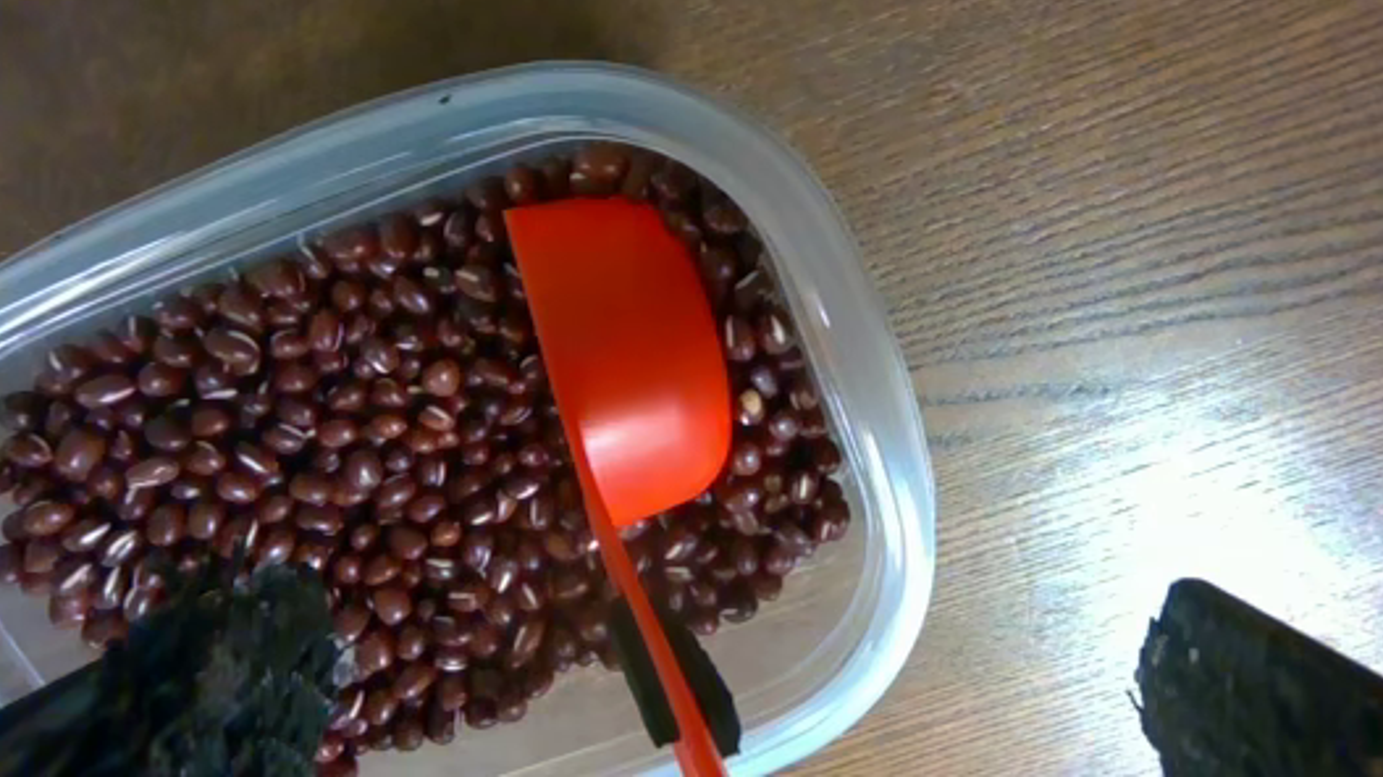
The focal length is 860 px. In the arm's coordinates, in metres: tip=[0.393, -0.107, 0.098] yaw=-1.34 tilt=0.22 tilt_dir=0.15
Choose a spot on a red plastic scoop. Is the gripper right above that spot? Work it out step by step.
Red plastic scoop: at (620, 313)
Spot straight below the gripper: (746, 430)
Offset right in the picture ≈ -0.020 m
Offset up in the picture ≈ 0.022 m
Picture right, in the arm's axes = (cos(yaw), sin(yaw)) = (cos(-1.34), sin(-1.34)) = (0.229, -0.973)
Picture up, in the arm's axes = (-sin(yaw), cos(yaw)) = (0.973, 0.229)
Move = offset right × picture right + offset up × picture up = -0.020 × (0.229, -0.973) + 0.022 × (0.973, 0.229) = (0.017, 0.024) m
Goal = tip + move = (0.393, -0.107) + (0.017, 0.024) = (0.410, -0.083) m
Distance to move = √(0.017² + 0.024²) = 0.029 m
Lined up (within 0.02 m)? 0.029 ≥ 0.02, so no
